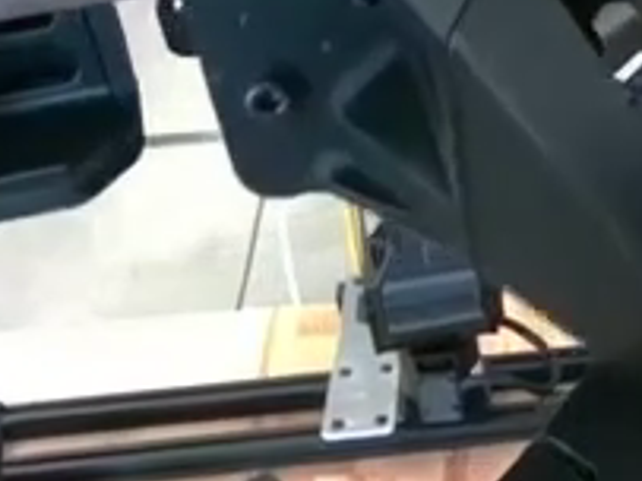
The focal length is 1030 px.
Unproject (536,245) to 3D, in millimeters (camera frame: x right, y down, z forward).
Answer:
(19, 0, 90)

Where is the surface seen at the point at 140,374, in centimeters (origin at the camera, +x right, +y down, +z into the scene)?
(-12.9, 10.1, 85.4)

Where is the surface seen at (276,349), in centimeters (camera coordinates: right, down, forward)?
(-2.9, 8.5, 85.1)

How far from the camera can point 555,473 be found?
0.070m

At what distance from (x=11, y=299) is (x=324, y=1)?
2.586 m

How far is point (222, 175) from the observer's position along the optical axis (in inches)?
116.34

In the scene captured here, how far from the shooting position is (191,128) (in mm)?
3241

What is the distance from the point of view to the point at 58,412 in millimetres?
820

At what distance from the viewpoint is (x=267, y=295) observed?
2.447m

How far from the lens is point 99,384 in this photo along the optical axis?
856 mm

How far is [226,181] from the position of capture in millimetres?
2914

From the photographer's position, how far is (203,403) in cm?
80.1

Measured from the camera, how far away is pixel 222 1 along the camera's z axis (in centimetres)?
12.1
